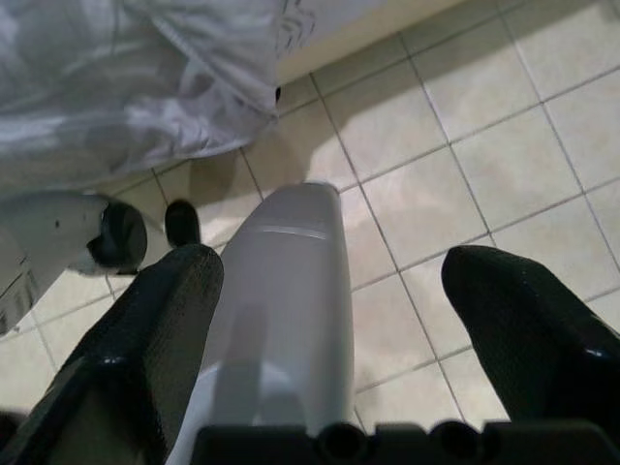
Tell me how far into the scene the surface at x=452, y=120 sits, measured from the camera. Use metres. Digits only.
0.710
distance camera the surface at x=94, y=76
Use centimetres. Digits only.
39.6
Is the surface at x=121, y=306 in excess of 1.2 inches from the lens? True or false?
True
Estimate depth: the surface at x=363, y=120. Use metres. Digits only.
0.710
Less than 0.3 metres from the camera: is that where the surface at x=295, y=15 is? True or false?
False
